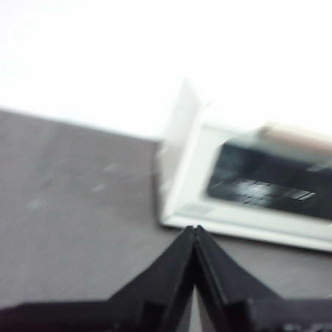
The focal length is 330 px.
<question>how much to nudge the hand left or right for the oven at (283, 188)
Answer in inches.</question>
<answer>4.8 to the right</answer>
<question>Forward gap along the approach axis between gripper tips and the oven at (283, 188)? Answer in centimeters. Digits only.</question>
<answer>31.5</answer>
